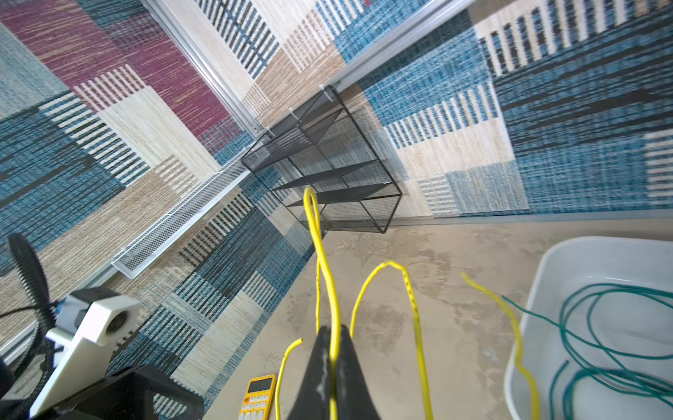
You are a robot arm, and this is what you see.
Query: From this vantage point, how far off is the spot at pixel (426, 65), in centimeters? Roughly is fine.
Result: 41cm from the camera.
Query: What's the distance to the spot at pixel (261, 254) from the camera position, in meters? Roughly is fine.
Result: 0.80m from the camera.
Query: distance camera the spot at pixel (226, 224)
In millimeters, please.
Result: The depth is 735mm.
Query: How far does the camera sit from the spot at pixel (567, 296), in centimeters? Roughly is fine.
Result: Roughly 32cm from the viewpoint.
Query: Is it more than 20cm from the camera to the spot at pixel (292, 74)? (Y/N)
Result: Y
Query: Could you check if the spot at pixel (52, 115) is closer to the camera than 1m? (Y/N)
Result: Y
